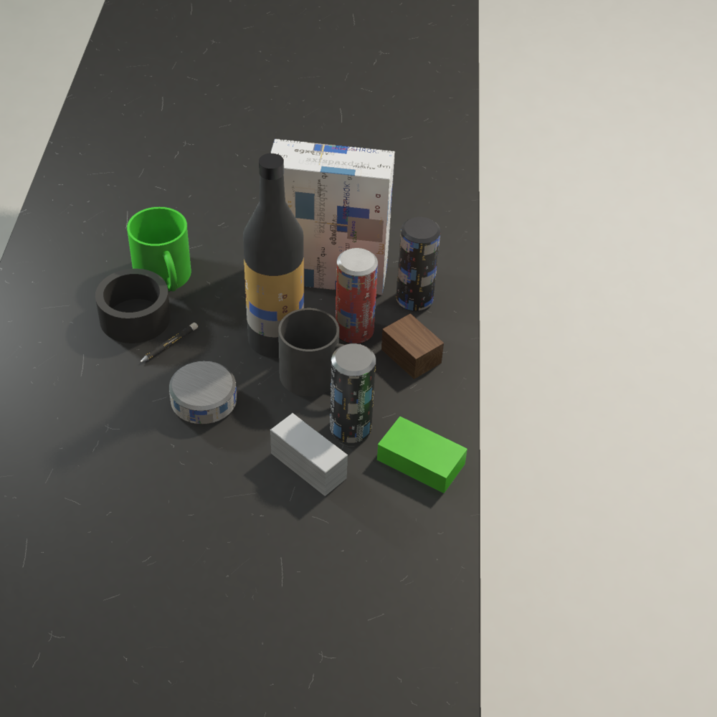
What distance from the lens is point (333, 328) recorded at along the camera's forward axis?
157.3cm

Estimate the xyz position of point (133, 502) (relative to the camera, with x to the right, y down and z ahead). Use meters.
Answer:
(-0.271, 0.173, 1.461)

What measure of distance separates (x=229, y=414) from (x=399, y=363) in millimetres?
240

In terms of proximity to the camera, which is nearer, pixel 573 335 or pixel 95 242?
pixel 95 242

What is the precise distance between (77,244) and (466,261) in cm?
56.9

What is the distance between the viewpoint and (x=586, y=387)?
2.67m

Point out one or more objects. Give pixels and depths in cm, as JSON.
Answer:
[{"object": "mug", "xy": [305, 363], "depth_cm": 154.1}, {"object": "can", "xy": [355, 295], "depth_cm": 158.2}]

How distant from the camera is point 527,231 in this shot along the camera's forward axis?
3.02m

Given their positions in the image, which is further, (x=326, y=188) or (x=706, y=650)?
(x=706, y=650)

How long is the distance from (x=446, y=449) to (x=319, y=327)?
0.800 ft

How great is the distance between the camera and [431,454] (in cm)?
148.6

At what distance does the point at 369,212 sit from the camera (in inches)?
63.57

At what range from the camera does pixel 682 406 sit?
103.80 inches

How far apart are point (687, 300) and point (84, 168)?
155.5 cm

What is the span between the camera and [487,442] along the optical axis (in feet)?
8.37

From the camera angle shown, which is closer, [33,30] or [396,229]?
[396,229]

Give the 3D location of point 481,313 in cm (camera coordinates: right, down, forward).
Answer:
(28.5, -10.4, 281.3)

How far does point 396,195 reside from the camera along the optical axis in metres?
1.88
